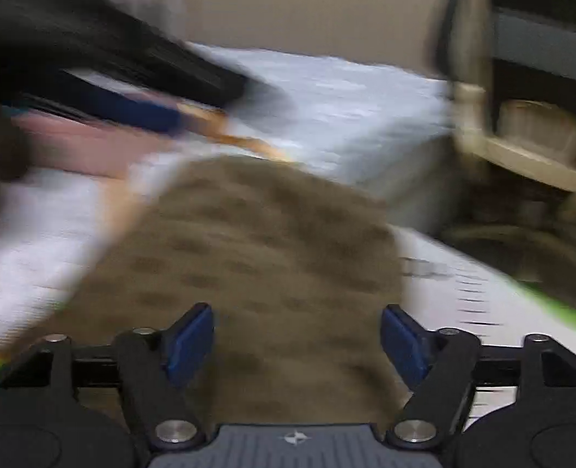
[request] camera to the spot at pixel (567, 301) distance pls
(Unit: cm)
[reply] 101.5 centimetres
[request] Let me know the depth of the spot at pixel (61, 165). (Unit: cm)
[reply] 47.0 centimetres
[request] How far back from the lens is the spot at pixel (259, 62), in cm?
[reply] 125.1 centimetres
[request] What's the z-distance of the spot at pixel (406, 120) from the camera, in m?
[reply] 0.755 metres
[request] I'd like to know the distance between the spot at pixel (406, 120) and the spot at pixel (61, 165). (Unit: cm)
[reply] 61.8 centimetres
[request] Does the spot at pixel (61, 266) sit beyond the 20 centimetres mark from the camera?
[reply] yes
